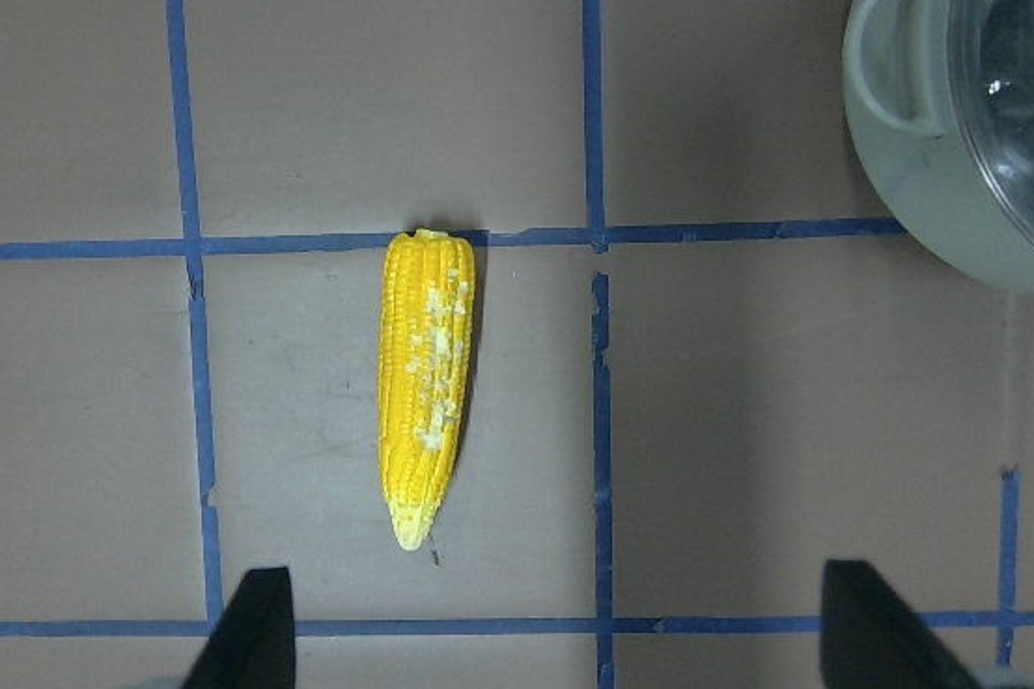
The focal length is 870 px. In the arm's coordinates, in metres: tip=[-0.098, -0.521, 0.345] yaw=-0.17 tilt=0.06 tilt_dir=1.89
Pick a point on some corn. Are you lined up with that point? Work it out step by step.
Corn: at (426, 331)
Where the gripper would land: (526, 336)
Offset right in the picture ≈ -0.053 m
Offset up in the picture ≈ 0.010 m
Picture right, in the arm's axes = (cos(yaw), sin(yaw)) = (cos(-0.17), sin(-0.17)) = (0.986, -0.169)
Picture up, in the arm's axes = (-sin(yaw), cos(yaw)) = (0.169, 0.986)
Move = offset right × picture right + offset up × picture up = -0.053 × (0.986, -0.169) + 0.010 × (0.169, 0.986) = (-0.051, 0.019) m
Goal = tip + move = (-0.098, -0.521) + (-0.051, 0.019) = (-0.149, -0.502) m
Distance to move = √((-0.051)² + 0.019²) = 0.054 m
Lined up (within 0.02 m)? 0.054 ≥ 0.02, so no
